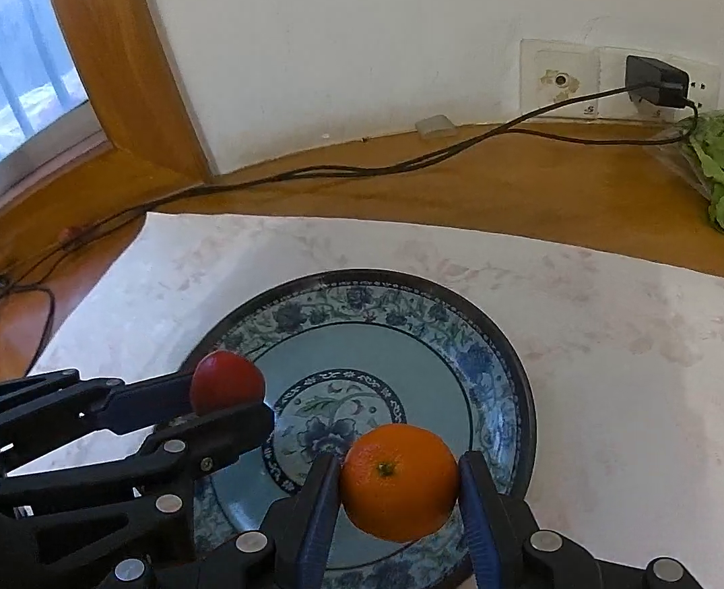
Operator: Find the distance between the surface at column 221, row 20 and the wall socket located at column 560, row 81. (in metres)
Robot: 0.335 metres
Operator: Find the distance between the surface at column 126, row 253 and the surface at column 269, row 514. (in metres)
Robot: 0.354 metres
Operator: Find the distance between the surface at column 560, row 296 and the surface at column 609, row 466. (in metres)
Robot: 0.102 metres
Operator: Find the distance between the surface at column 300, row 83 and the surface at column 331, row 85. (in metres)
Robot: 0.030 metres
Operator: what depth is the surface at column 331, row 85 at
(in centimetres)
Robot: 37.6 centimetres
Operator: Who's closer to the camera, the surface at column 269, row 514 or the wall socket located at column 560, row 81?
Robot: the surface at column 269, row 514
